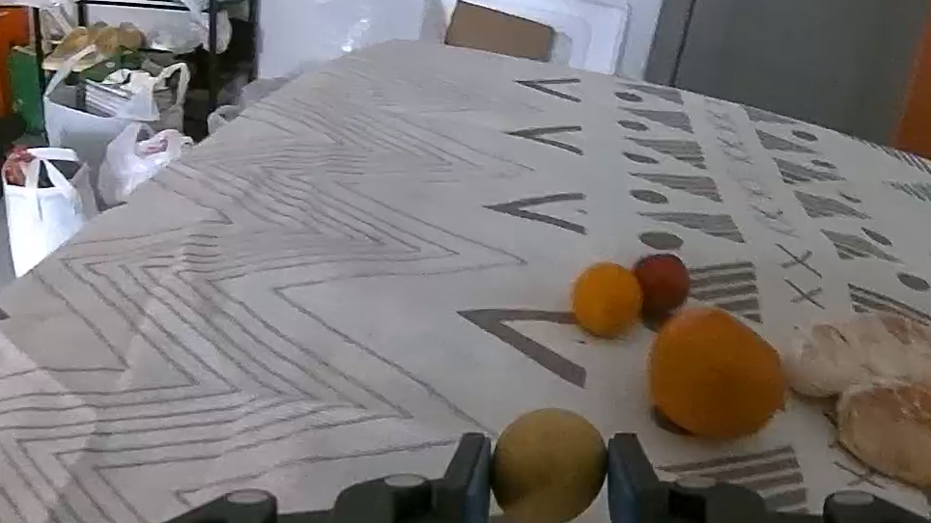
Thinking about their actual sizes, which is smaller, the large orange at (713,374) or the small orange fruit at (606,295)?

The small orange fruit.

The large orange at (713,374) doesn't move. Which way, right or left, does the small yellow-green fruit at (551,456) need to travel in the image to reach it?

Right.

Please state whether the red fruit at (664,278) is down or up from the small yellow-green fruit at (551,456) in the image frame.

Up.

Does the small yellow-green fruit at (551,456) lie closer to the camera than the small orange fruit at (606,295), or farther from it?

Closer.

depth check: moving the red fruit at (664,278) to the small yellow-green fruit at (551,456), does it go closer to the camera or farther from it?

Closer.

